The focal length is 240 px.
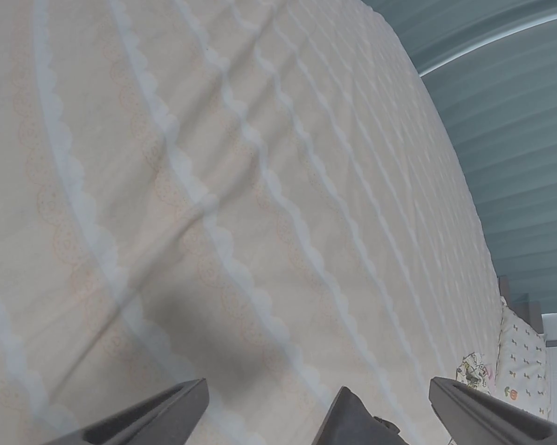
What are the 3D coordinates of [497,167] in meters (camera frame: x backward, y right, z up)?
(-1.041, 1.214, 0.373)

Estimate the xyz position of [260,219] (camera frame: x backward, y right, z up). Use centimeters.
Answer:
(-21.0, -1.5, 0.2)

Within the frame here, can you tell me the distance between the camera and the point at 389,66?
2.048 ft

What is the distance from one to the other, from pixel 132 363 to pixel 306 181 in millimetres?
220

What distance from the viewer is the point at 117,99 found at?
165mm

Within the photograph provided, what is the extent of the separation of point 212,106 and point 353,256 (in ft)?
0.700

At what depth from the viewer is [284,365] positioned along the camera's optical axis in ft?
0.586

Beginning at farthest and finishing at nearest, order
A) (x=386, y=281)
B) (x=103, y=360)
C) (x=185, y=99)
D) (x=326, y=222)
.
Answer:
(x=386, y=281), (x=326, y=222), (x=185, y=99), (x=103, y=360)

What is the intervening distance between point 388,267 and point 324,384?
0.612 ft

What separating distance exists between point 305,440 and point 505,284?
1.835 meters

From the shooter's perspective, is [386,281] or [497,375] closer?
[386,281]

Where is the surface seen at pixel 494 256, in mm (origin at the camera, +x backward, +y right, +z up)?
(-1204, 1421, -171)

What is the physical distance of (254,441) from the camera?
141 mm

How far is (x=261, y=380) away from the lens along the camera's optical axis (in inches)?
6.45

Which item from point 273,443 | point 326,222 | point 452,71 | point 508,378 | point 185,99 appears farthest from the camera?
point 452,71

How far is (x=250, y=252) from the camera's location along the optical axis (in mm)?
195

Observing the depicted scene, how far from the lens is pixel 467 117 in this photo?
1072 mm

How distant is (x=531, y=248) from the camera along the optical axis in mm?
1005

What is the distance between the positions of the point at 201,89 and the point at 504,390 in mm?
1334

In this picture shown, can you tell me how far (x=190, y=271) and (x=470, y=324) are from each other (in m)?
0.738

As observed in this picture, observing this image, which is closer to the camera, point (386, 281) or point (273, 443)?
point (273, 443)

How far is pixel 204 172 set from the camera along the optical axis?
19.1 cm

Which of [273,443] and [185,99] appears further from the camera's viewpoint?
[185,99]
